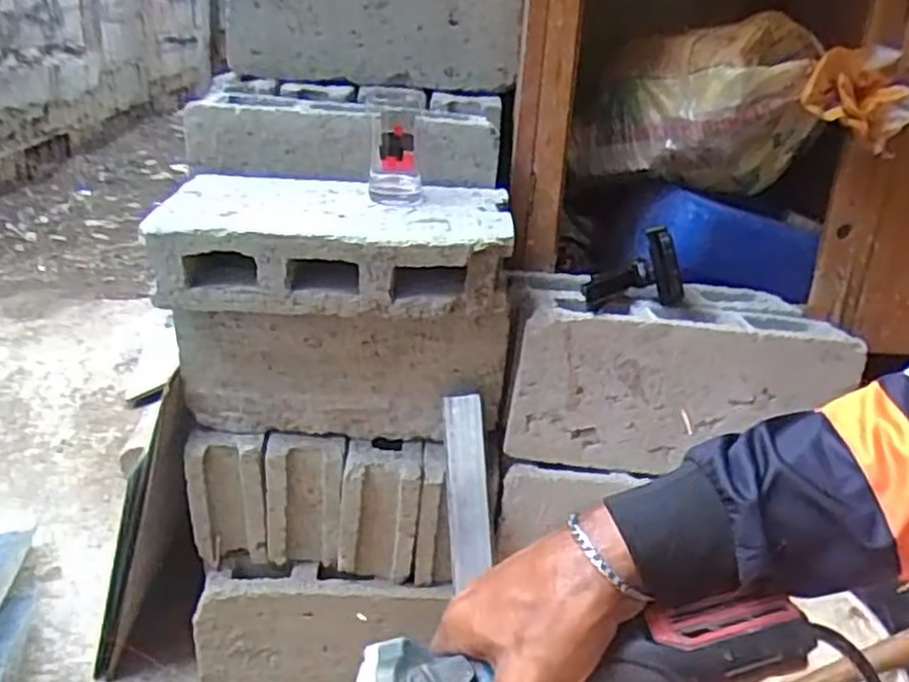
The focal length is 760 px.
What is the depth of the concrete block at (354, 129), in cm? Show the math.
Endpoints: (182, 119), (501, 145)
Real size ≈ 42.9 cm
Size in pixels = √((501 − 182)² + (145 − 119)²) = 320 px
Depth = focal length × real size / size in pixels = 760 × 42.9 / 320 = 101.9 cm
